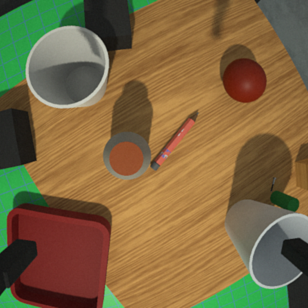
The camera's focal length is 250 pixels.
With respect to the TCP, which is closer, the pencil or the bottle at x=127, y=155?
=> the bottle
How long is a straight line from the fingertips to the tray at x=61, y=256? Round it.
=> approximately 28cm
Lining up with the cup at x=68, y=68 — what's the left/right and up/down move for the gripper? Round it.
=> left: 10cm, then up: 13cm
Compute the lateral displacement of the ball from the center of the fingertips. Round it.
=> right: 11cm
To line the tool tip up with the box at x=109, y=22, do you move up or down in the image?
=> up
